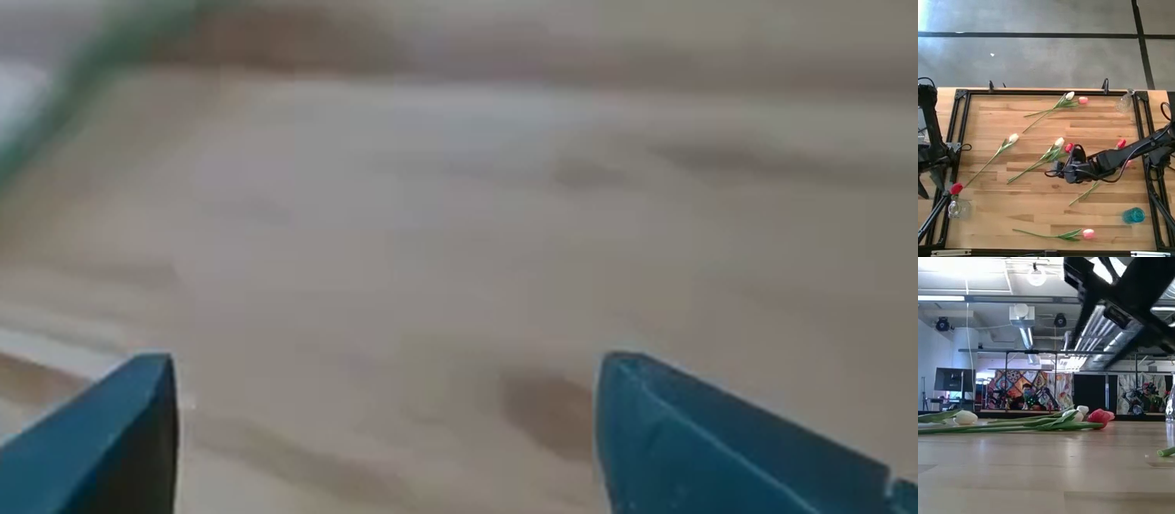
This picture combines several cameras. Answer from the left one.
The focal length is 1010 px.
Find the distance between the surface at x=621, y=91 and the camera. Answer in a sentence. Looking through the camera, the surface at x=621, y=91 is about 192 mm away.
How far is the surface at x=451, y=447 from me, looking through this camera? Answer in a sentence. From the lens, the surface at x=451, y=447 is about 225 mm away.
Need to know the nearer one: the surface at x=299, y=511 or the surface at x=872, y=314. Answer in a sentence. Of the surface at x=299, y=511 and the surface at x=872, y=314, the one in front from the camera's view is the surface at x=872, y=314.
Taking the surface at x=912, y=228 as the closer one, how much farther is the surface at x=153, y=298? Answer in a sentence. Relative to the surface at x=912, y=228, the surface at x=153, y=298 is further back by 87 mm.
